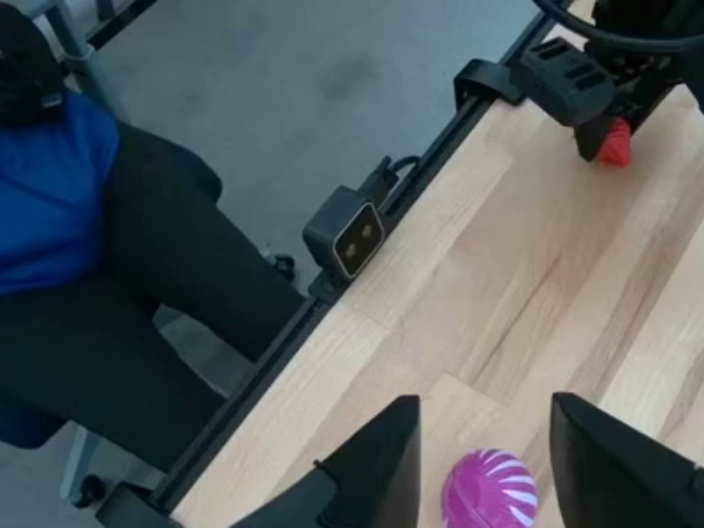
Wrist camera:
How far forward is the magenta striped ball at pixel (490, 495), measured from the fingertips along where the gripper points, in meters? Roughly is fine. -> Approximately 0.14 m
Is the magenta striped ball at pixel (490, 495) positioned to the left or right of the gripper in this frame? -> Right
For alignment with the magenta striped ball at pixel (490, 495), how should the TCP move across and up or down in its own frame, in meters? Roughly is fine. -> Right: 0.02 m and down: 0.13 m
